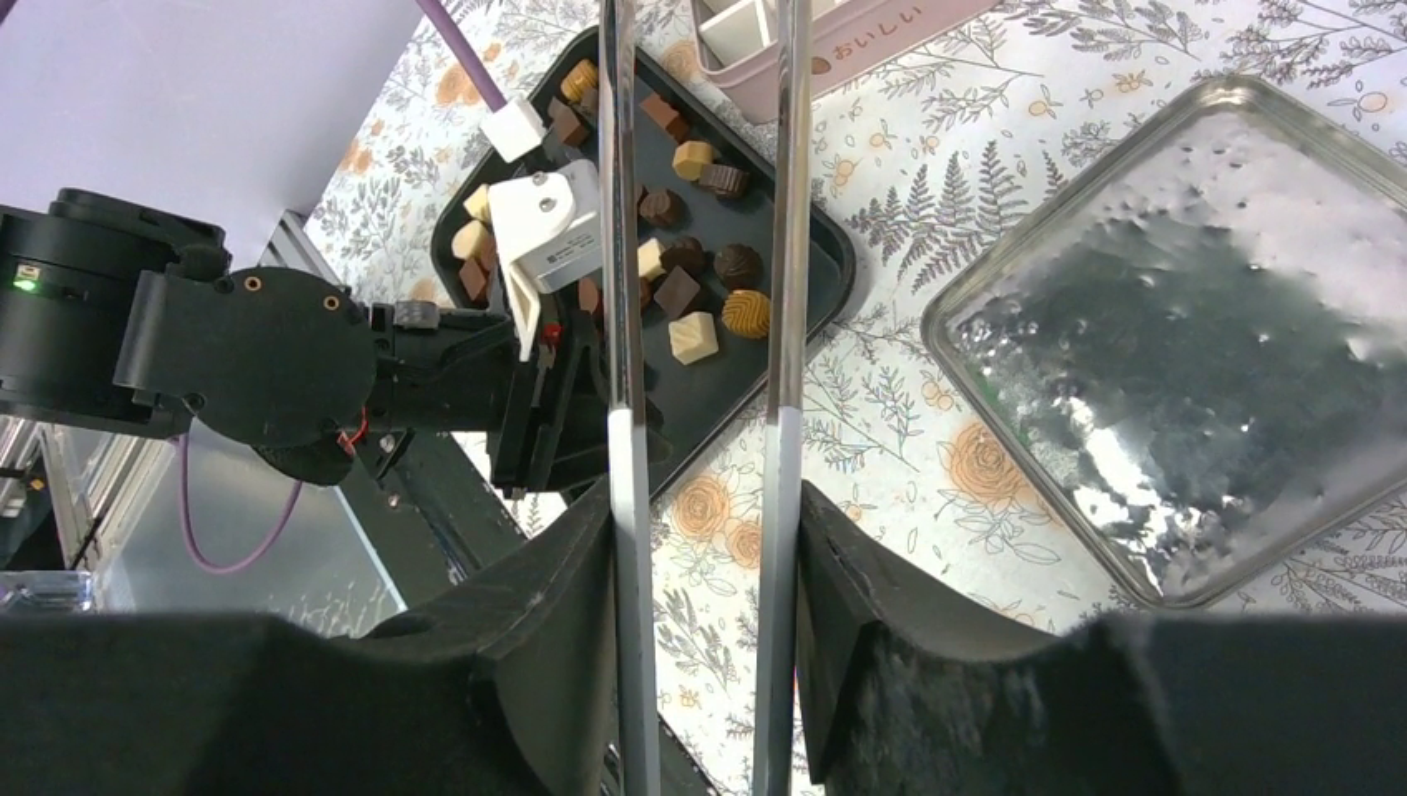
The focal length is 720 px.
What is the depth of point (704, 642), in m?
0.419
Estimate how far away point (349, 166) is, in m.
0.763
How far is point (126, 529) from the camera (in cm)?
87.1
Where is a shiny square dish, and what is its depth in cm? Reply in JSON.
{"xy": [1162, 367], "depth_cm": 32.2}
